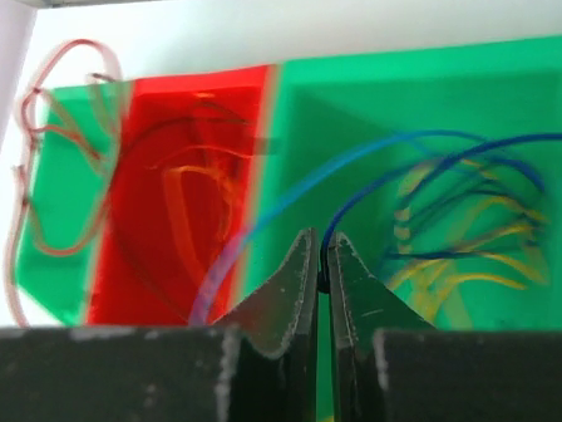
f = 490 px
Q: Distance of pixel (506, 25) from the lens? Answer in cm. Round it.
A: 21 centimeters
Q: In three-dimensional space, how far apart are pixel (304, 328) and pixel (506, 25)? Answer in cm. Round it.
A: 19 centimeters
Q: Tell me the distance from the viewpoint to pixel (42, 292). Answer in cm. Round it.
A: 38 centimeters
